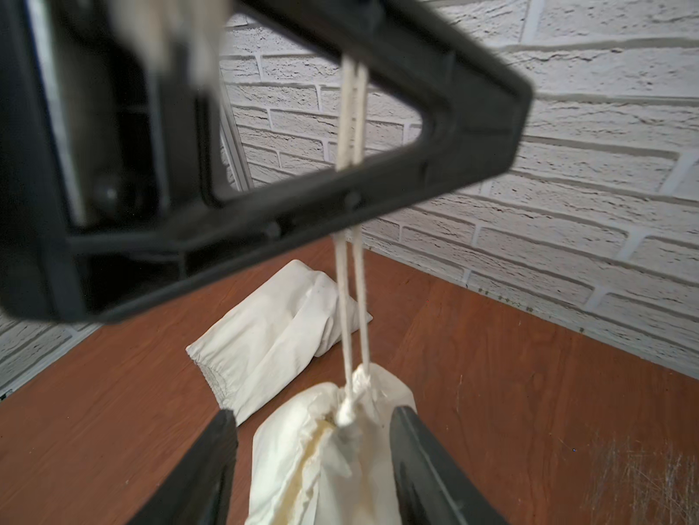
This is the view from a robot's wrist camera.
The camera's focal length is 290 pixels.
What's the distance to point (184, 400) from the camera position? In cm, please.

About 44.4cm.

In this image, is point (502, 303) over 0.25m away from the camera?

Yes.

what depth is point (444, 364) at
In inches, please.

About 18.5in.

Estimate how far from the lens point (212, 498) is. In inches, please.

About 2.9in.

